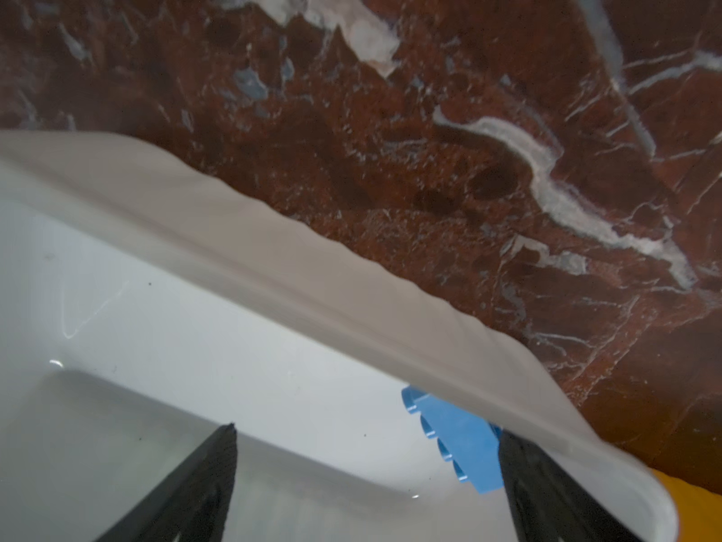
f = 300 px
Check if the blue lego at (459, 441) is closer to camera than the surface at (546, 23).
No

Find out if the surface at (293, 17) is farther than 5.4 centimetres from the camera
Yes

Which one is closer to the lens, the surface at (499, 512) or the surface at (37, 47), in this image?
The surface at (37, 47)

